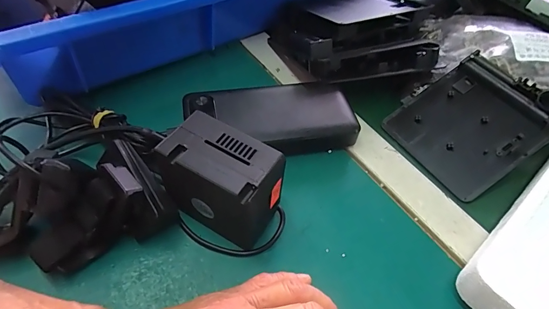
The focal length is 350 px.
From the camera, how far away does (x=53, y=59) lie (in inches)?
11.25

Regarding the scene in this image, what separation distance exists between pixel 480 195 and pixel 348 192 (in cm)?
11.4

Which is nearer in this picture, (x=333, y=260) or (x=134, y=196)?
(x=134, y=196)

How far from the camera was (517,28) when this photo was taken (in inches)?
15.61

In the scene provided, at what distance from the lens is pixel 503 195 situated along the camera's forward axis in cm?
30.1

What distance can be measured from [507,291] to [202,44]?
1.138ft

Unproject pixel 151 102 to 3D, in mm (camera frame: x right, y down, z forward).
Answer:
(-124, -52, 353)

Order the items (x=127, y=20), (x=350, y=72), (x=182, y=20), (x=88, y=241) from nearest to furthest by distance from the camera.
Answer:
(x=88, y=241) → (x=127, y=20) → (x=182, y=20) → (x=350, y=72)

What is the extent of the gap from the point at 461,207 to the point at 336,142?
0.390 ft

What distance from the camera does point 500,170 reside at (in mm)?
311

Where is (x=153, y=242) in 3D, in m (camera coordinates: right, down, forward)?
(-0.090, 0.066, 0.260)

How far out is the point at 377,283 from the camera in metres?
0.253

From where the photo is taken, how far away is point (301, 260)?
256 millimetres

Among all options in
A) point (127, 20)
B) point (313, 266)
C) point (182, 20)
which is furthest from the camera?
point (182, 20)

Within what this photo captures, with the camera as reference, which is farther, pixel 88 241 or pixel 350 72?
pixel 350 72

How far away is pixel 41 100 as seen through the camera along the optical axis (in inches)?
12.20

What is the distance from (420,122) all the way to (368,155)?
0.225 feet

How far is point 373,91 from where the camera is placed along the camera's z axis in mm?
370

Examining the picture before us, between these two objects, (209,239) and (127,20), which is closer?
(209,239)

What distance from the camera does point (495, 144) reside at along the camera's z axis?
0.321 meters

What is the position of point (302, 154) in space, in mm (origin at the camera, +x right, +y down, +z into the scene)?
(26, 0, 322)

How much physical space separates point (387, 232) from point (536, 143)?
0.537ft

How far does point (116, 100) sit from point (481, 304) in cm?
34.2
